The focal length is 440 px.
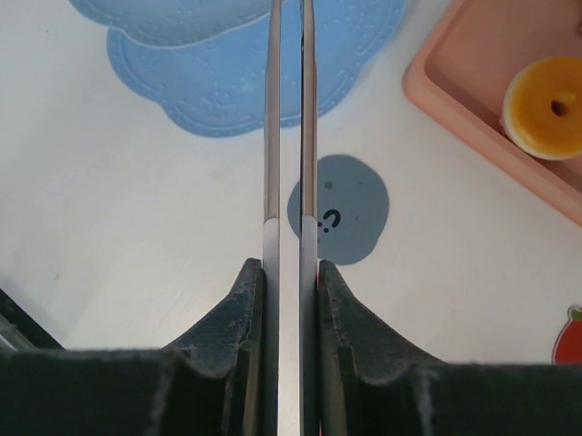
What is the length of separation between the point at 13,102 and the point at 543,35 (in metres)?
0.47

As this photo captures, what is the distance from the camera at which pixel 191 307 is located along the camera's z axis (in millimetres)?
391

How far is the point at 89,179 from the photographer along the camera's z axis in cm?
41.0

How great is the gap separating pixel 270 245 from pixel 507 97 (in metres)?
0.24

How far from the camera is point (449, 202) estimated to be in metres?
0.35

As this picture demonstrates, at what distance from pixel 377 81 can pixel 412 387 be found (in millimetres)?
352

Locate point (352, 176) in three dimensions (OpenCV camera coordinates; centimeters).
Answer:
(5.1, -3.5, 36.2)

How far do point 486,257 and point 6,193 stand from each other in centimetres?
44.5

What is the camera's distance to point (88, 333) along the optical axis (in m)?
0.41

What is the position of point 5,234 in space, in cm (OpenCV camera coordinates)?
(-27.9, 1.6, 42.8)

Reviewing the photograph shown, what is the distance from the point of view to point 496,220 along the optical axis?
1.119ft

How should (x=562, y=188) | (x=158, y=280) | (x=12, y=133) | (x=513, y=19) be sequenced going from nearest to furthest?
1. (x=562, y=188)
2. (x=513, y=19)
3. (x=158, y=280)
4. (x=12, y=133)

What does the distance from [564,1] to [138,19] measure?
0.30m

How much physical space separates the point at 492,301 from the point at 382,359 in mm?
311

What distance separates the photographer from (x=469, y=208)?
34.5 centimetres

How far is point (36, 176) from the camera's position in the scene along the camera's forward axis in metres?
0.42

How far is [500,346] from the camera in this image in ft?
1.12

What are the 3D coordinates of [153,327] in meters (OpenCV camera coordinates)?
(-0.125, 0.100, 0.399)

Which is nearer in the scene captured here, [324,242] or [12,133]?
[324,242]

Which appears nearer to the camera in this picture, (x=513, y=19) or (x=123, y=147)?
(x=513, y=19)

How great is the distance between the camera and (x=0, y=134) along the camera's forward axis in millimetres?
429

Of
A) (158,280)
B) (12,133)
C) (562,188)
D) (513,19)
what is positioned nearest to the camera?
(562,188)
